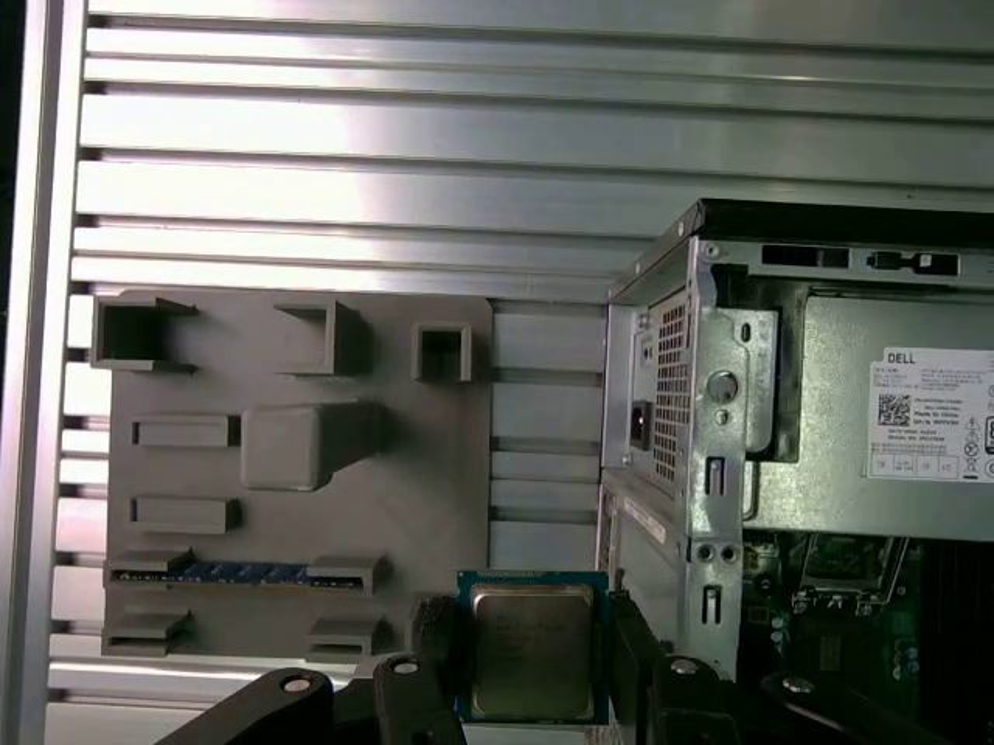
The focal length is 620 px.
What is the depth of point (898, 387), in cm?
19.5
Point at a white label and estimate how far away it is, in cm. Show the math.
Position in the image: (929, 395)
Opposite edges: (930, 480), (934, 350)
Size in the image = sqrt((934 - 930)^2 + (480 - 350)^2) = 130 px
True size ≈ 4.2 cm
Distance from the camera = focal length * true size / size in the image = 620 * 4.2 / 130 = 20.0 cm
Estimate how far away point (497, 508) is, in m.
0.352
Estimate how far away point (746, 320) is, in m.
0.182
